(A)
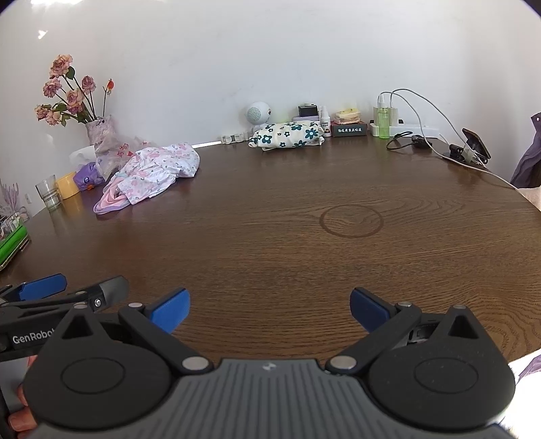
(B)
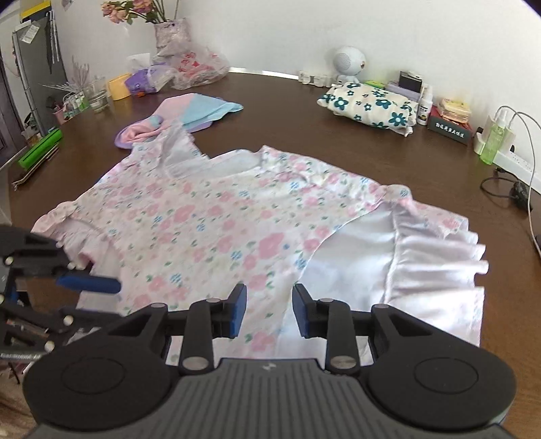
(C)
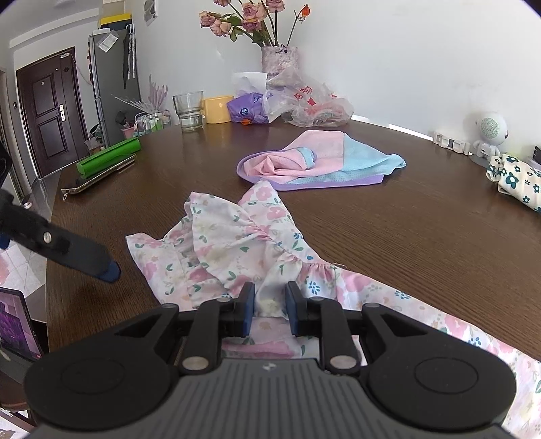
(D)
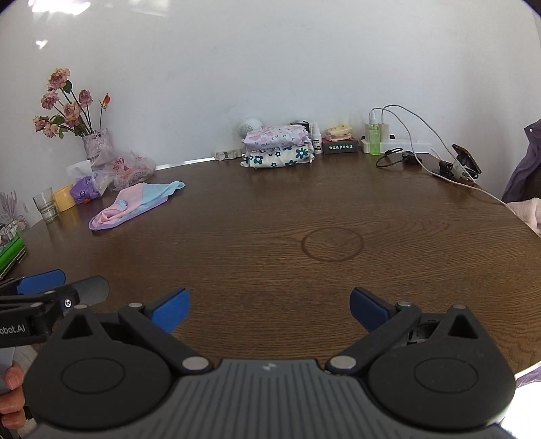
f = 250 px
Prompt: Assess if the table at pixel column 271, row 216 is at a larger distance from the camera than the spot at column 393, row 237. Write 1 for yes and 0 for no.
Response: 1

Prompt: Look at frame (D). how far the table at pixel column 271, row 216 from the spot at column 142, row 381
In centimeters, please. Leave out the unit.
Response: 36

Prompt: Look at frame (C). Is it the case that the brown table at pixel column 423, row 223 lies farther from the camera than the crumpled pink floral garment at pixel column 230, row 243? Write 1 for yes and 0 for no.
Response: 1

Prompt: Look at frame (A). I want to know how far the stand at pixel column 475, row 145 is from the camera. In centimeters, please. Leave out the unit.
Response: 39

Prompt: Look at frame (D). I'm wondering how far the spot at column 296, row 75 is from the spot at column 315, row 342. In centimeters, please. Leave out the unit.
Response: 79

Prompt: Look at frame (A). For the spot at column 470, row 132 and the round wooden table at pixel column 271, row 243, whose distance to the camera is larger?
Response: spot at column 470, row 132

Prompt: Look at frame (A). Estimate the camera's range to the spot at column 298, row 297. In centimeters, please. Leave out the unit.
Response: 20

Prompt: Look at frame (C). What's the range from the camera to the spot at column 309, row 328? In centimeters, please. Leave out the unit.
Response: 9

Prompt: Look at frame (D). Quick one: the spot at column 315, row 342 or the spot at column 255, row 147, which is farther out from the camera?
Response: spot at column 255, row 147

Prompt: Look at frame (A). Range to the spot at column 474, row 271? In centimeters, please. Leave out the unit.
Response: 18

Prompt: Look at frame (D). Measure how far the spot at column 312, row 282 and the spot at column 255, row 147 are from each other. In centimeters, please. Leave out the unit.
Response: 45

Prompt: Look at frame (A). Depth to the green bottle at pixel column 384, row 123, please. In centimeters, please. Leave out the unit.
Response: 61

